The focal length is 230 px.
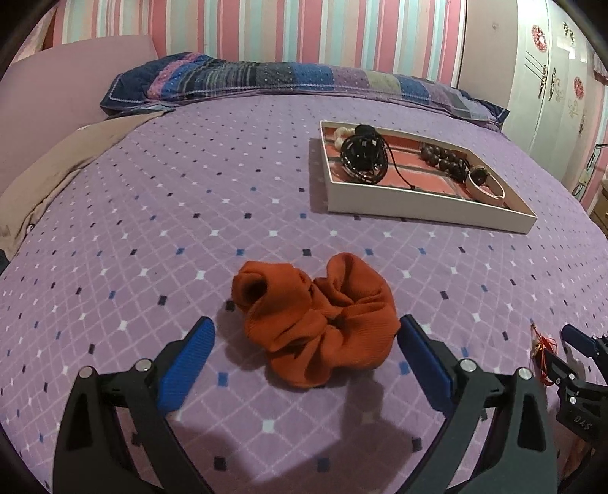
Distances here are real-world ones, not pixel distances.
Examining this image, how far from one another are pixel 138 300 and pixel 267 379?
4.48 inches

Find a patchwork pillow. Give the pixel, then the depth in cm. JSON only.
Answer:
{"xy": [289, 80], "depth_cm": 79.2}

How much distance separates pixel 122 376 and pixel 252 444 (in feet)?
0.25

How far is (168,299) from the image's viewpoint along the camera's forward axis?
14.7 cm

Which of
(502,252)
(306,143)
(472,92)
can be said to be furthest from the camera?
(472,92)

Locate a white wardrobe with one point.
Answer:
[551, 76]

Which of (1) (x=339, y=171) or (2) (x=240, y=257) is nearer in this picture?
(2) (x=240, y=257)

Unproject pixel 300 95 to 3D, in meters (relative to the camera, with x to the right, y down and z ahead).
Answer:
(-0.016, -0.630, 0.808)

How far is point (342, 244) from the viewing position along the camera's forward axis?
20.2 cm

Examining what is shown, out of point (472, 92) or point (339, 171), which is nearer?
point (339, 171)

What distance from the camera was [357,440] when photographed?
9.2 cm

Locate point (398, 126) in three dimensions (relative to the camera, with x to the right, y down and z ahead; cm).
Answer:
(24.7, -32.0, 51.6)

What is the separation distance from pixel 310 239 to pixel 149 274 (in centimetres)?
14.2

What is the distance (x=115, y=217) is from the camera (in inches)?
8.53

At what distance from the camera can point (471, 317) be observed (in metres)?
0.15

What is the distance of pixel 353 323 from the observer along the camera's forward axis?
107mm

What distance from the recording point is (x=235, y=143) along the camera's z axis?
0.38 meters

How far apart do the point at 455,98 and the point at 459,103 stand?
0.130 ft

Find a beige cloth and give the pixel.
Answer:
(57, 171)

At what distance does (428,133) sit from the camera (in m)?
0.53

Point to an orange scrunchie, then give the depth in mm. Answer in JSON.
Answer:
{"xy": [315, 319], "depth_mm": 111}
